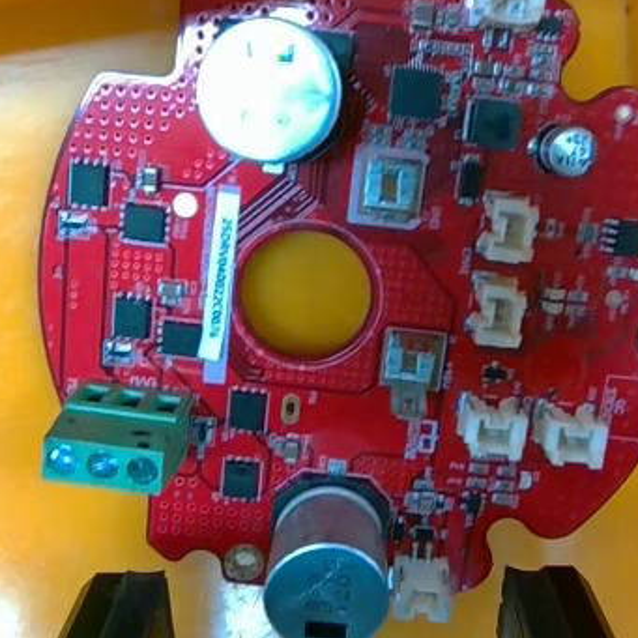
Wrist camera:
Prompt: At what distance from the camera does the narrow white sticker appear? Report lengths in centimeters. Answer in a sentence.
Response: In this image, the depth of the narrow white sticker is roughly 10.1 centimeters.

Prompt: The red circuit board width? Report lengths in centimeters. Answer in a sentence.
Response: The real width of the red circuit board is roughly 8.1 centimeters.

Prompt: What is the Euclidean distance between the red circuit board at (371, 266) and the narrow white sticker at (223, 268)? Report lengths in centimeters. Answer in a sentence.
Response: A string stretched from the red circuit board to the narrow white sticker would measure 2.0 centimeters.

